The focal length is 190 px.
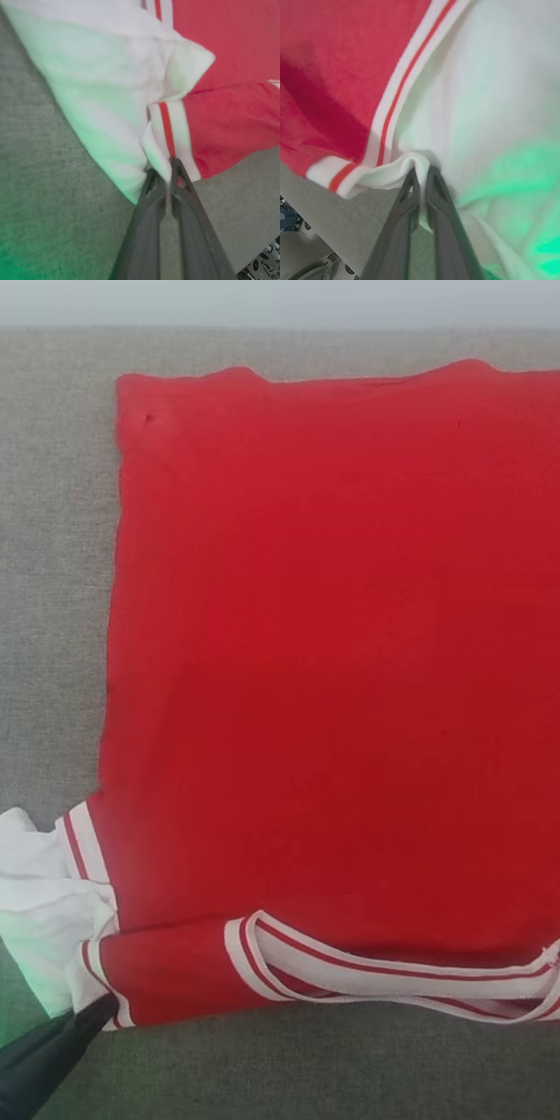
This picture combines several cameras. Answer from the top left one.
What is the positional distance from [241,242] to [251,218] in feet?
0.06

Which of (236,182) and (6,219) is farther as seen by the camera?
(236,182)

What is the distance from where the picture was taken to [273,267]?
42.0 centimetres

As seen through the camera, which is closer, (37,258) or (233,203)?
(37,258)

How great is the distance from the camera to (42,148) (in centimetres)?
8.2

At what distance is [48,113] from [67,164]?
0.02 m

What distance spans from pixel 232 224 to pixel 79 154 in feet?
0.37

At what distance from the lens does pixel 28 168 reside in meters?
0.08

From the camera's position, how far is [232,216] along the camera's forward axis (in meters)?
0.13

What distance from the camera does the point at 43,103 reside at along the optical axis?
0.08m

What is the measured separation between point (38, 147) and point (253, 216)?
0.494 feet

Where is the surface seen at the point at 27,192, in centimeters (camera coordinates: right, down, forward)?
(-4.2, 2.0, 7.9)

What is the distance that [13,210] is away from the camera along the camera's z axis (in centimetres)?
7.7

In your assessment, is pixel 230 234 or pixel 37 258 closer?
pixel 37 258

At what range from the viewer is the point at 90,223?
0.09 m

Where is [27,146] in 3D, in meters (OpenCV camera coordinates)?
(-0.043, 0.003, 0.080)

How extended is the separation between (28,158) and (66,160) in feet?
0.04

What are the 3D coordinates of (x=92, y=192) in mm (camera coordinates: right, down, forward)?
(-21, 23, 89)

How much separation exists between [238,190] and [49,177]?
120 mm

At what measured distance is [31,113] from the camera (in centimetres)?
8.1

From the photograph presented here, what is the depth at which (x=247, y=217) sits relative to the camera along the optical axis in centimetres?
13.4
